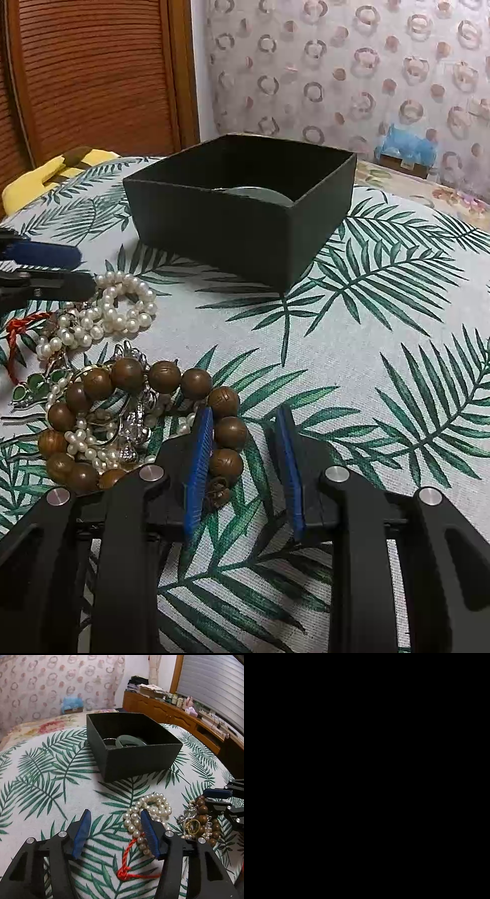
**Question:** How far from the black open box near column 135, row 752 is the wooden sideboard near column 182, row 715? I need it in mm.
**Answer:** 1390 mm

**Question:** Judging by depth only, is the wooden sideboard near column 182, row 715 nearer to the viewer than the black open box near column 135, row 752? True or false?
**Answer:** false

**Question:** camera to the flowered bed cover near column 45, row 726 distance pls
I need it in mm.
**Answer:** 855 mm

